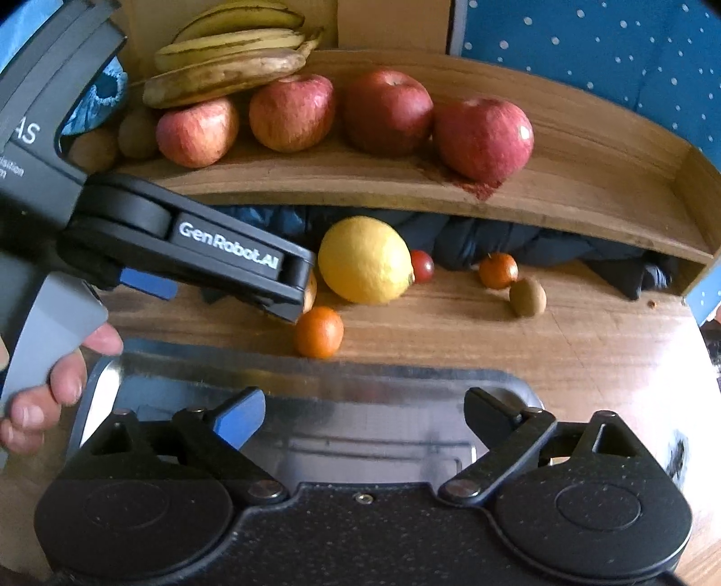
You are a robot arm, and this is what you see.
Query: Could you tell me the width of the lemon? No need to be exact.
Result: about 6 centimetres
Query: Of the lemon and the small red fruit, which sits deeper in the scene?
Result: the small red fruit
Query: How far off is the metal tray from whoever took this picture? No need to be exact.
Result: about 19 centimetres
